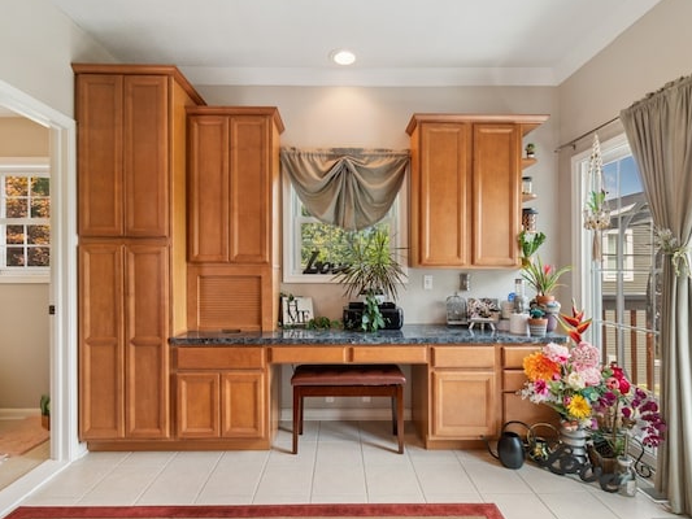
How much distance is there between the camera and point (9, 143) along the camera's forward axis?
3528 millimetres

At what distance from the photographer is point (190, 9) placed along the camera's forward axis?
2546 mm

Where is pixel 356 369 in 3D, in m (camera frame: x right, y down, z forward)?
(0.07, 0.81, 2.89)

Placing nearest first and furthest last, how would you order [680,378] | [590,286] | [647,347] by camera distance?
[680,378], [647,347], [590,286]

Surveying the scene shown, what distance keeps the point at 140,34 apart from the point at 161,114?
2.28 ft

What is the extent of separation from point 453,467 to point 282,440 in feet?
4.11

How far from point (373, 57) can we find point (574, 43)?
152 cm

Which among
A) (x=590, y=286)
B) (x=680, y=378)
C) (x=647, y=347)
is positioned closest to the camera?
(x=680, y=378)

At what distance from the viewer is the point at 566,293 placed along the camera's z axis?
3291 millimetres

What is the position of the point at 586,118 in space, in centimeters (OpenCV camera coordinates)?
(185, -108, 303)

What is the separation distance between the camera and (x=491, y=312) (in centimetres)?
327

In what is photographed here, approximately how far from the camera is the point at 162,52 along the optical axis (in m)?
3.08

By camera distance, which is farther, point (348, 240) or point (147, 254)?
point (348, 240)

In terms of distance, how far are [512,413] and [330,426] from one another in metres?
1.42

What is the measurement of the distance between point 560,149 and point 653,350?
1759mm

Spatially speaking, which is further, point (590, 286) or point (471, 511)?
point (590, 286)

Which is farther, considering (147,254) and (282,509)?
(147,254)

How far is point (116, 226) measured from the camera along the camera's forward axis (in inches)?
104

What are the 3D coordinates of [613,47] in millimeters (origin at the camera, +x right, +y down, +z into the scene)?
(1846, -1467, 2724)

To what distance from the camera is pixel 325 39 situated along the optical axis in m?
2.90

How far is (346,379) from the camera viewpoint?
272cm

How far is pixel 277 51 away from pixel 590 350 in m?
3.08

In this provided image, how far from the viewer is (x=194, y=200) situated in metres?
2.93
